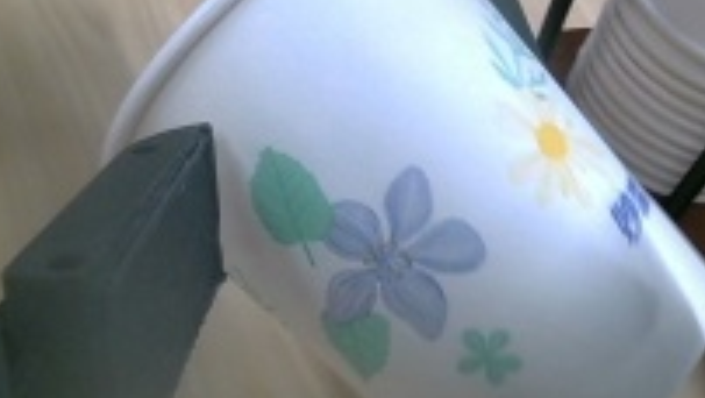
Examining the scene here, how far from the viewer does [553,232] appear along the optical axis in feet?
0.34

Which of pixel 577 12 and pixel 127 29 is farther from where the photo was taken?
pixel 577 12

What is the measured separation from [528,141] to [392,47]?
2.3 cm

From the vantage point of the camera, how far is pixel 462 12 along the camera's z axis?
10.9 cm

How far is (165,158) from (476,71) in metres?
0.05

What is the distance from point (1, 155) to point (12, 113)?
1.7 centimetres

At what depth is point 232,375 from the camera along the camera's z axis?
0.19 meters

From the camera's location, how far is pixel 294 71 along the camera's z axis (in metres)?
0.10

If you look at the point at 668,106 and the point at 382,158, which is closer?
the point at 382,158

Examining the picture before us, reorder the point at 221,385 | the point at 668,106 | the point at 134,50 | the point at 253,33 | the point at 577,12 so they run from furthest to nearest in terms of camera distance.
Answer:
1. the point at 577,12
2. the point at 134,50
3. the point at 668,106
4. the point at 221,385
5. the point at 253,33

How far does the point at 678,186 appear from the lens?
0.21 meters

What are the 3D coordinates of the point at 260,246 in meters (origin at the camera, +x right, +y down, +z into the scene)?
(-0.013, 0.006, 0.110)

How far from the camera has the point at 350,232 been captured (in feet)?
0.34

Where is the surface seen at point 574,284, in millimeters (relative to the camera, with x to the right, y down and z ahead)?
(30, 11, 102)

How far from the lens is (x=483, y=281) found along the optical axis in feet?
0.34

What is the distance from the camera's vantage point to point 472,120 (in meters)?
0.10

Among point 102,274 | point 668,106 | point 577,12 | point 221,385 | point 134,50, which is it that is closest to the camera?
point 102,274

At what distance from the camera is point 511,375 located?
0.10m

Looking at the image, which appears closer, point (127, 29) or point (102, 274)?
point (102, 274)

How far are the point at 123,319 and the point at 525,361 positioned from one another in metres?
0.06

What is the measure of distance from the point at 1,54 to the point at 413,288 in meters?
0.20

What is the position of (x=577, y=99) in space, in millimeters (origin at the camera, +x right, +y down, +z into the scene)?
(75, -33, 248)

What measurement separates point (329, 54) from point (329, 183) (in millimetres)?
17
